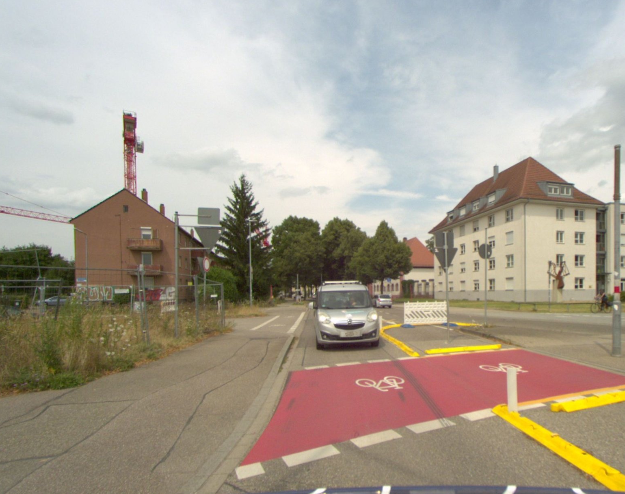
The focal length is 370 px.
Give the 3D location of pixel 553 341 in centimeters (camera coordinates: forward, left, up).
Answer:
(922, -689, -262)

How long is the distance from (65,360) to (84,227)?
42.9 metres

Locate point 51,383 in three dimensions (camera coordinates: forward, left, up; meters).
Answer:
(6.67, 4.08, -2.26)

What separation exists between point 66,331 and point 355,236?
71.1 metres

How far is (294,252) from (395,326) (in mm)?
51690

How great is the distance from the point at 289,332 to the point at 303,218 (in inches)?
2675

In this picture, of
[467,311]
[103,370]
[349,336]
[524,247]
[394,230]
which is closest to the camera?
[103,370]

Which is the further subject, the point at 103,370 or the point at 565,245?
the point at 565,245

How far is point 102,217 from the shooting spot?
45601 mm

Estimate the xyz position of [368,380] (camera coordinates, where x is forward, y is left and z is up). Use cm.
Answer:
(662, -106, -250)

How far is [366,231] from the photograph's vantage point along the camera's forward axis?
69106 mm

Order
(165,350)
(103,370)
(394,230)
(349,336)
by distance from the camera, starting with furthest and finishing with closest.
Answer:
(394,230) > (165,350) > (349,336) > (103,370)

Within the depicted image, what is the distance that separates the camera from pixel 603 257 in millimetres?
39697

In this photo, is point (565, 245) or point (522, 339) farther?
point (565, 245)

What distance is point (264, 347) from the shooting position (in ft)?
35.9

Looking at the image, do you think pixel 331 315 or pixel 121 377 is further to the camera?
pixel 331 315

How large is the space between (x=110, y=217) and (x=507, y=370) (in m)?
46.6

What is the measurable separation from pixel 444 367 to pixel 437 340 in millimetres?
4196

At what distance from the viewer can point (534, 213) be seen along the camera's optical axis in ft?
126

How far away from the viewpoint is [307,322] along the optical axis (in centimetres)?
2164

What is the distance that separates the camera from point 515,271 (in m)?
38.9

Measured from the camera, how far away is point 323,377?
7125mm

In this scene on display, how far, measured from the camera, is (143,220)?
4598 cm
